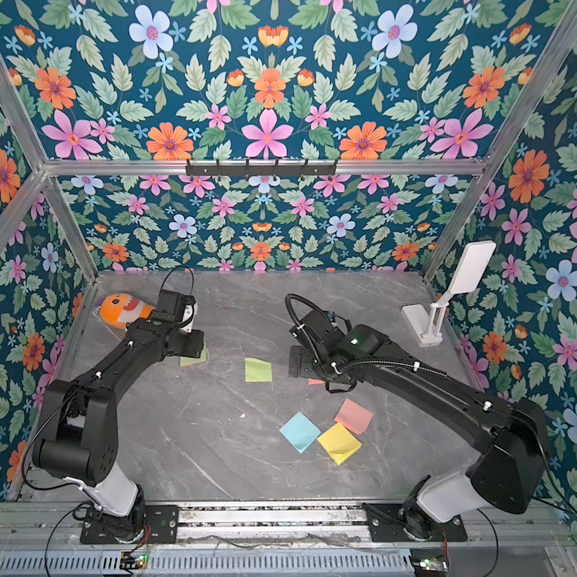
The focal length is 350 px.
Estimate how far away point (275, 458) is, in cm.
84.3
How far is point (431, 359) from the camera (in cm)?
101.5
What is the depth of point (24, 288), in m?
0.92
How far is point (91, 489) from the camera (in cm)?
48.9
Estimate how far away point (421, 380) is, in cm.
49.5
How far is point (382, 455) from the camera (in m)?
0.85
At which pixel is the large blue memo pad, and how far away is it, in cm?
(300, 431), 88.2 cm
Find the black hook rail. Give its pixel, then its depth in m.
(194, 168), 0.935 m
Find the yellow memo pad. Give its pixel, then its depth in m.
(339, 443), 0.858 m
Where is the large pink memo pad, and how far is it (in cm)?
(353, 417), 90.1 cm
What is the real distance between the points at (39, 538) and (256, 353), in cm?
64.8
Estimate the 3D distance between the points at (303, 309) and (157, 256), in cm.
52.6
